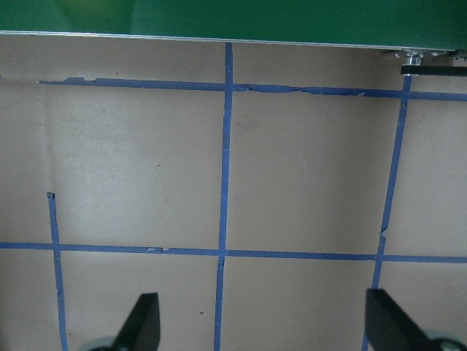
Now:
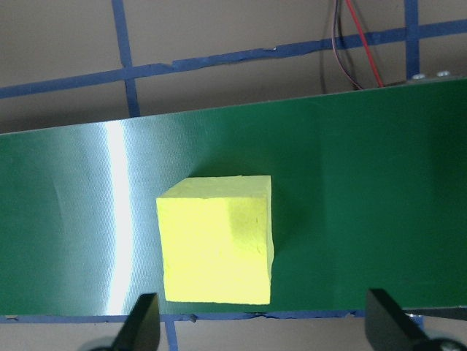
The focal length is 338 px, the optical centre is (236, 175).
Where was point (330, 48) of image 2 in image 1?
out of view
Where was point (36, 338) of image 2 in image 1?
[109, 103]
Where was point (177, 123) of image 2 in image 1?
out of view
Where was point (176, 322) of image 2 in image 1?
[232, 94]
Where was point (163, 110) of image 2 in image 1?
out of view
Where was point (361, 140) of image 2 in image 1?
out of view
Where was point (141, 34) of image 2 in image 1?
out of view
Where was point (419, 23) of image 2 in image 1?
out of view
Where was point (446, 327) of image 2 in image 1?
[420, 110]
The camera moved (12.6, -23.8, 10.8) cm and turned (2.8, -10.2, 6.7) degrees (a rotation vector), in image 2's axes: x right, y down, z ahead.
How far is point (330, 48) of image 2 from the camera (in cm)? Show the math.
In image 1: out of view, so can't triangulate
Depth by eye ≈ 27.1 cm
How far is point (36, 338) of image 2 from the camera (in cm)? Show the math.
In image 1: (109, 103)
Lens distortion: small
Without the rotation = (109, 103) rotated by (-2.8, 10.2, -6.7) degrees = (169, 134)
Disparity in y = 134 - 338 = -204 px
Pixels from centre = 134 - 175 = -41 px
Depth = (focal length × move down - pixels from centre × move ahead) / disparity = (338 × (-23.8) - (-41) × 10.8) / (-204) = (-8044.4 - (-442.8)) / (-204) = -7601.6 / (-204) = 37.3 cm
